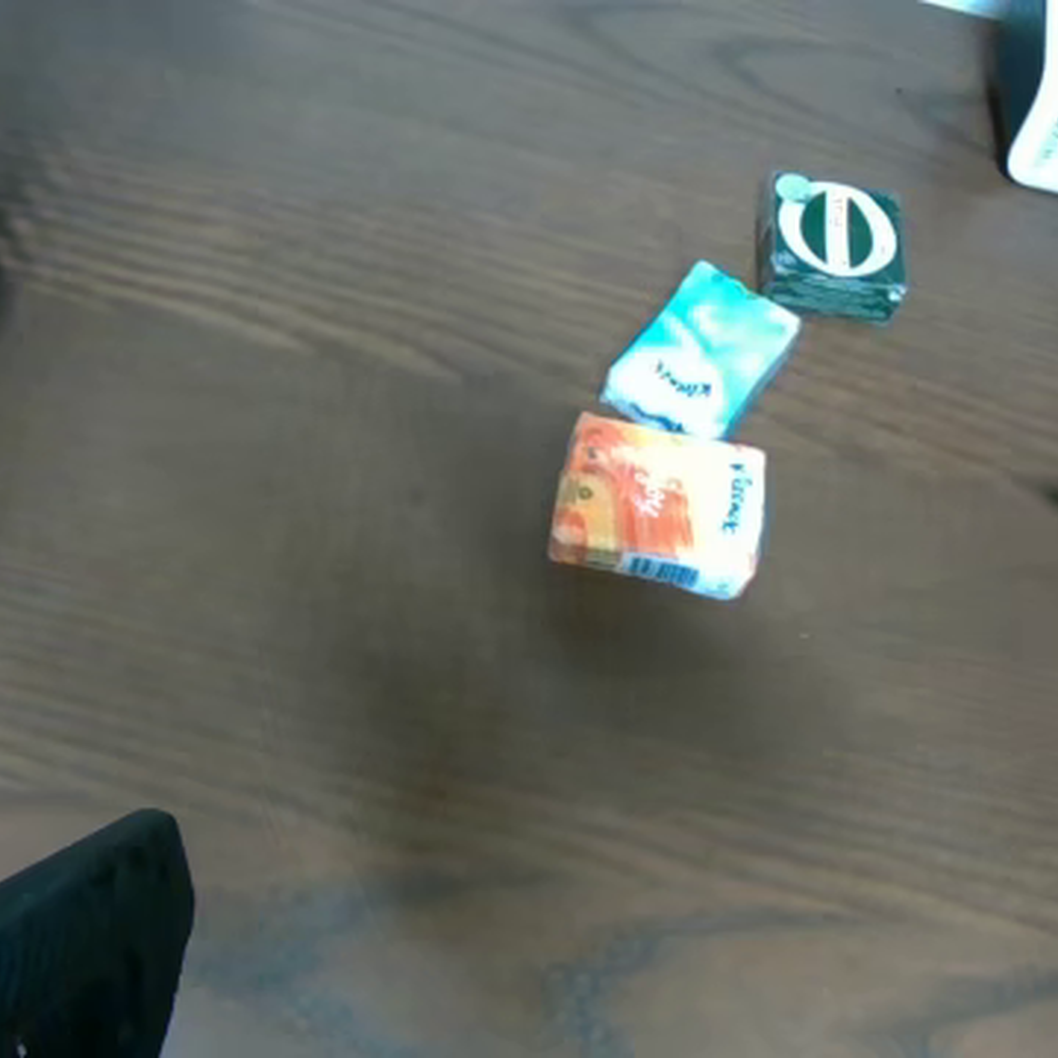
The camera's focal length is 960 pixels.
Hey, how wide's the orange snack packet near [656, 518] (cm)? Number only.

5.4

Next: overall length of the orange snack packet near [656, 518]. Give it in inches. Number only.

3.0

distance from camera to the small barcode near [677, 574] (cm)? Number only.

34.7

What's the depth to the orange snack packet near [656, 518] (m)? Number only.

0.343

